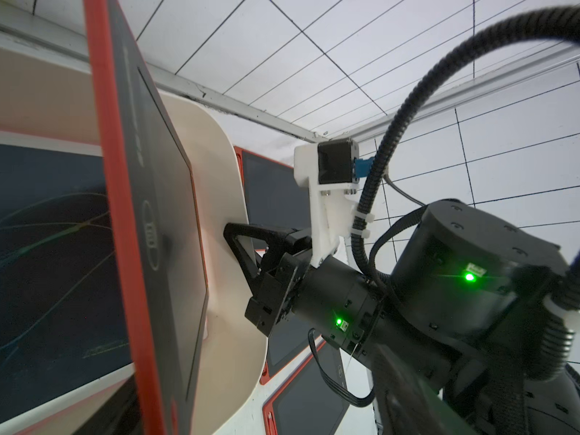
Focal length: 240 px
The left-right offset of the white-framed tablet at pixel (2, 245) with respect to the end effector is 6.6 in left.
Only counting the approach direction, the white-framed tablet at pixel (2, 245) is forward of the fingertip plane by 2.7 in.
